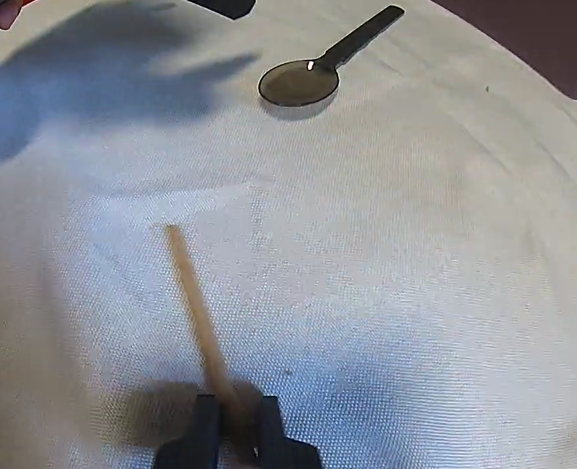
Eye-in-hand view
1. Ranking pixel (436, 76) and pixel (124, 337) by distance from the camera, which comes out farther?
pixel (436, 76)
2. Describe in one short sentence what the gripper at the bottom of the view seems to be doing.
The gripper seems to be picking up or holding a thin tan stick.
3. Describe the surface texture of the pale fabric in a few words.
Fine woven texture with soft creases
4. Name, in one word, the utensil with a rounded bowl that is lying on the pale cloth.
Spoon
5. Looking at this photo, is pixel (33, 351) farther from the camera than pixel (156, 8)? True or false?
False.
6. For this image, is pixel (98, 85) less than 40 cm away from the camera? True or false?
True.
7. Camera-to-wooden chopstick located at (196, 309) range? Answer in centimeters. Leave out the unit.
14
